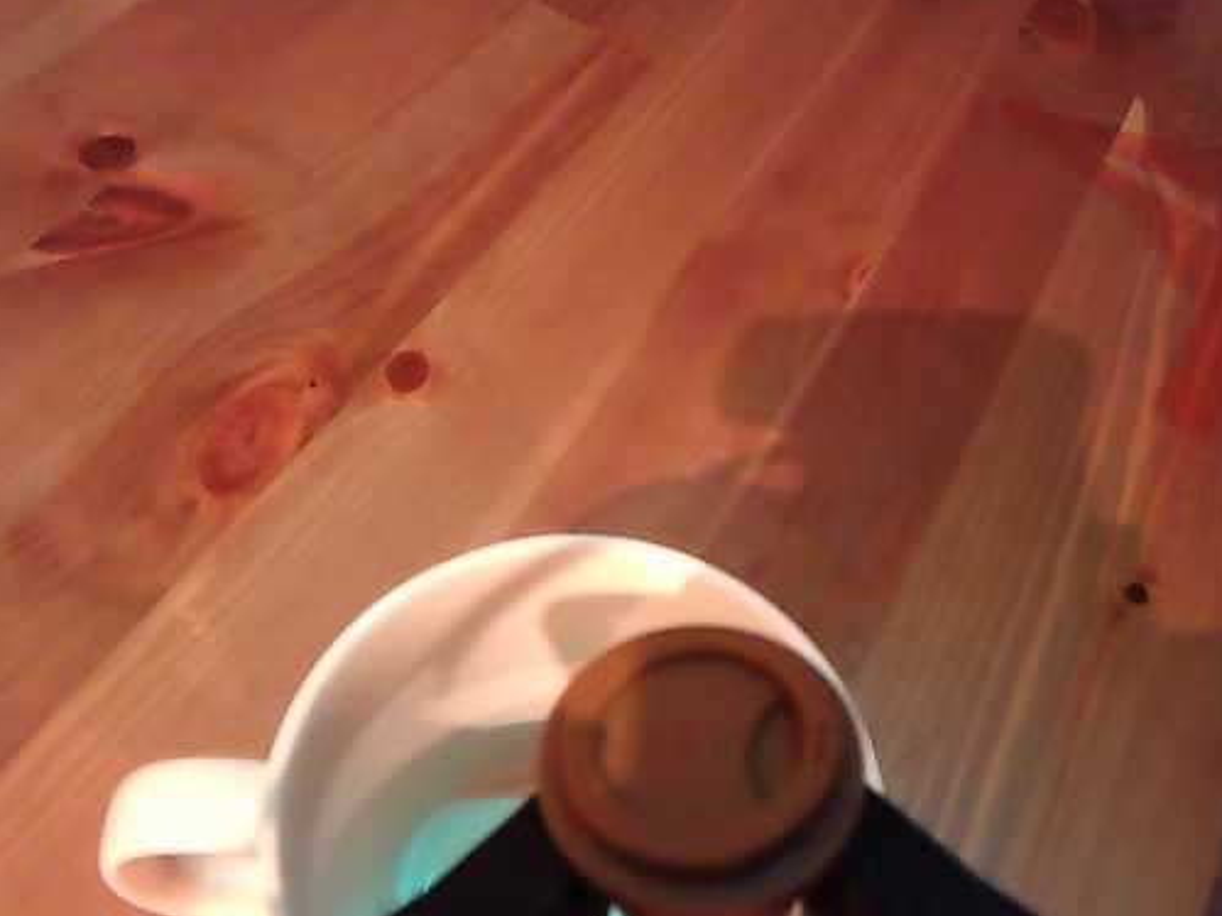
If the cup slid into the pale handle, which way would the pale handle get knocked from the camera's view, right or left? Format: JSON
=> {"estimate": "left"}
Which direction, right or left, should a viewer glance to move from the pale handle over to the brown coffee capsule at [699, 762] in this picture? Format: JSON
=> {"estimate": "right"}
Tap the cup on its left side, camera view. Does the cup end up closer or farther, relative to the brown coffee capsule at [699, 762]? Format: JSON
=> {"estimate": "closer"}
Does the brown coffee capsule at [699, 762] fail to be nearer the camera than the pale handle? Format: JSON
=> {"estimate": "no"}
